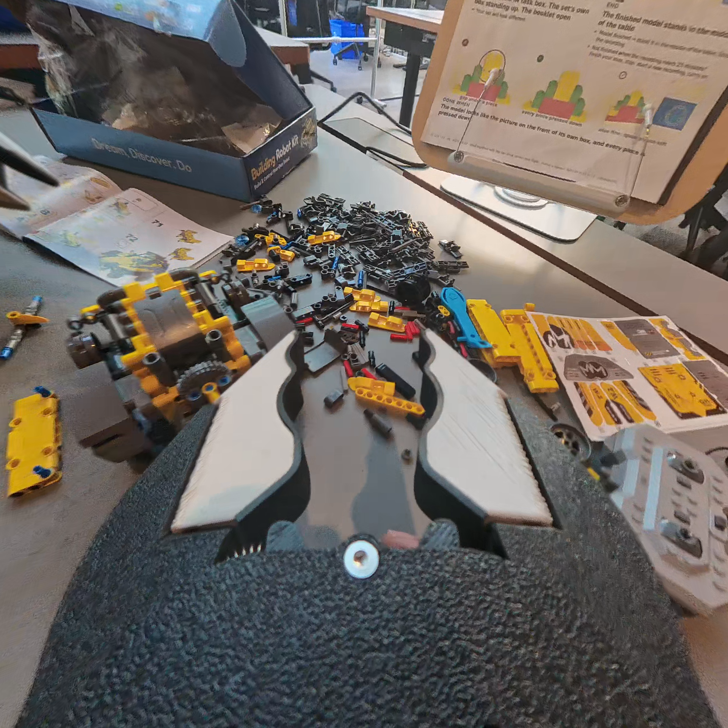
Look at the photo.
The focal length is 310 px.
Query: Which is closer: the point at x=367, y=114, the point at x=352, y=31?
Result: the point at x=367, y=114
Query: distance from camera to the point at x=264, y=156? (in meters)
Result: around 0.406 m
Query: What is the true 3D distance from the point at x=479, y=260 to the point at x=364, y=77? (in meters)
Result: around 4.825 m
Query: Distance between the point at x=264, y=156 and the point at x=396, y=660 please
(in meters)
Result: around 0.501 m
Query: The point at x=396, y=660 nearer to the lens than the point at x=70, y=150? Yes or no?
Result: yes
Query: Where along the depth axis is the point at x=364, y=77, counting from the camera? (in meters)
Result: around 3.785 m
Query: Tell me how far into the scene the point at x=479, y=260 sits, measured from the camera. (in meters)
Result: around 0.381 m
